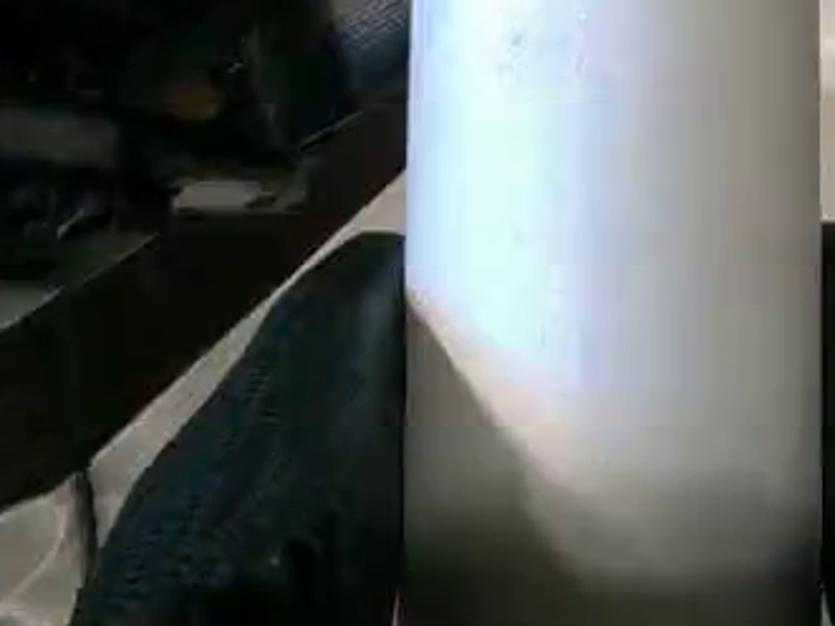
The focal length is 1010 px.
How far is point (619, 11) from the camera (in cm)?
8.1
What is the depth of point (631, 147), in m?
0.080
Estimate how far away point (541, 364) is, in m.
0.079
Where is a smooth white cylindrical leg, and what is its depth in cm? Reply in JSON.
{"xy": [614, 599], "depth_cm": 7.7}
